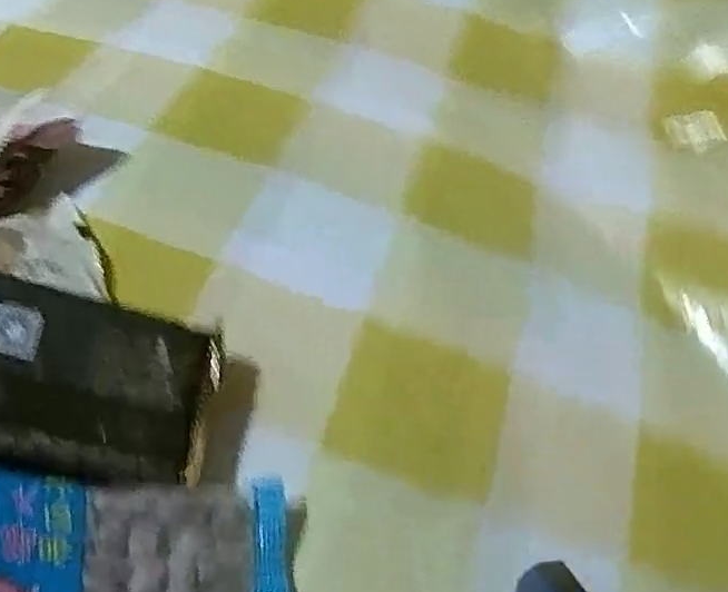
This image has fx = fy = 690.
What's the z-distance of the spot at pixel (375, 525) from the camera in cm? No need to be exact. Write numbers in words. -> Twenty centimetres
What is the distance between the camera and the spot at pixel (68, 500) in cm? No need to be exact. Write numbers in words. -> Sixteen centimetres
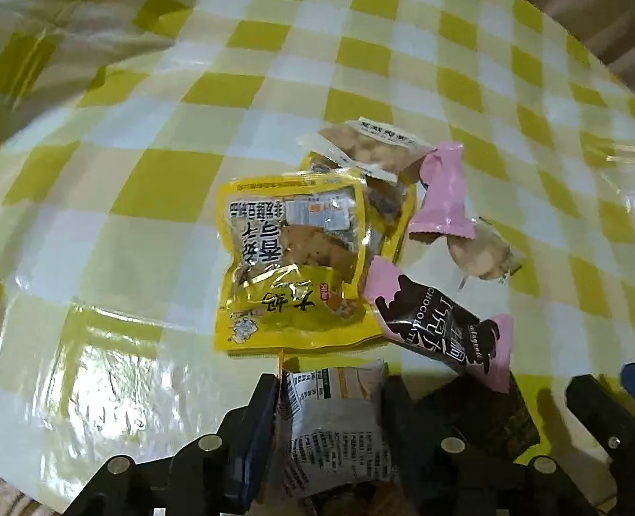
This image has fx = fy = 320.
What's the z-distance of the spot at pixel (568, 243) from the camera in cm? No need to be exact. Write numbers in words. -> Twenty-two centimetres
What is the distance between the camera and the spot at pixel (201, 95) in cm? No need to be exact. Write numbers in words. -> Twenty-two centimetres
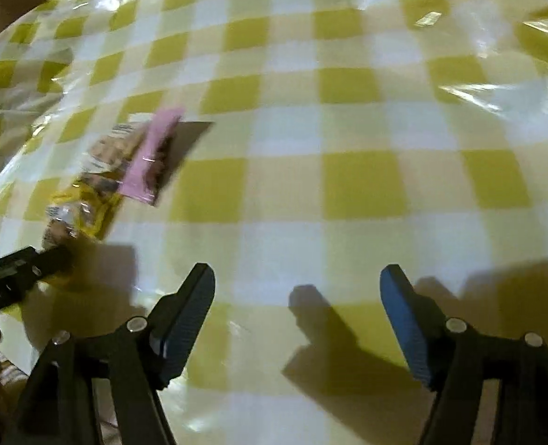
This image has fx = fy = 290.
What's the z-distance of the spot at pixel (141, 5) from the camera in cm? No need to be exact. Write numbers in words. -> Thirty-three centimetres
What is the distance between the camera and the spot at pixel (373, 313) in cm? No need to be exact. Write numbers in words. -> Fifteen centimetres
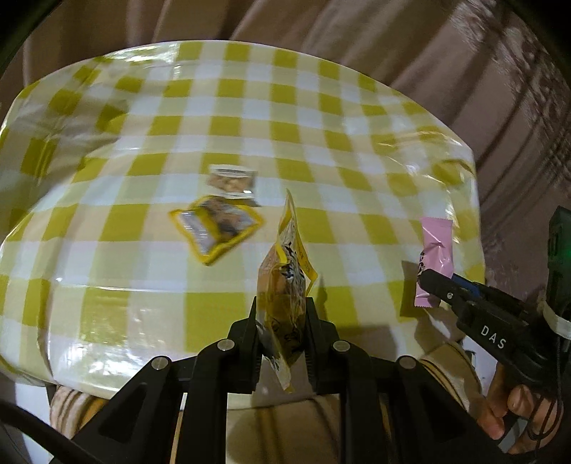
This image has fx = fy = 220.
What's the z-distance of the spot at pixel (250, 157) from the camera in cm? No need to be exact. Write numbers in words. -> Thirty-two centimetres
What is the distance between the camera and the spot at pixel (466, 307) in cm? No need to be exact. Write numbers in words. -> Ten centimetres
